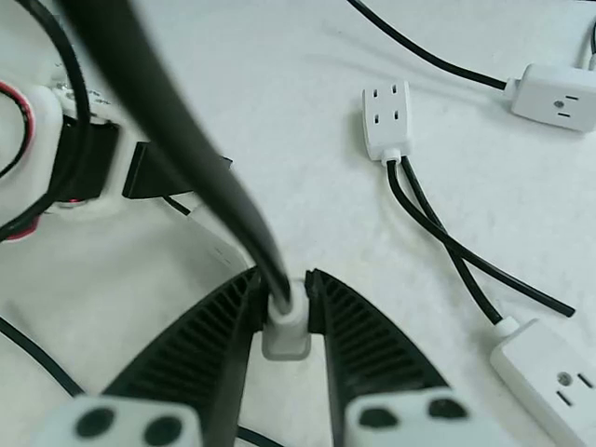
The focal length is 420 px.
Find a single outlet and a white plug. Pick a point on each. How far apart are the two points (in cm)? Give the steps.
Single outlet: pixel (563, 98), depth ≈ 24.6 cm
White plug: pixel (284, 338), depth ≈ 12.7 cm
Gap in the image plane ≈ 19.0 cm
Depth gap = 24.6 - 12.7 = 11.9 cm
Straight-line distance = √(gap in the image plane² + depth gap²) = √(19.0² + 11.9²) = 22.4 cm
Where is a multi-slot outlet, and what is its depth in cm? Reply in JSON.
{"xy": [386, 115], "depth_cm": 25.1}
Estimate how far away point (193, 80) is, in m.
0.324
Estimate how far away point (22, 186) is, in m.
0.147
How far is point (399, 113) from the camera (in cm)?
24.9
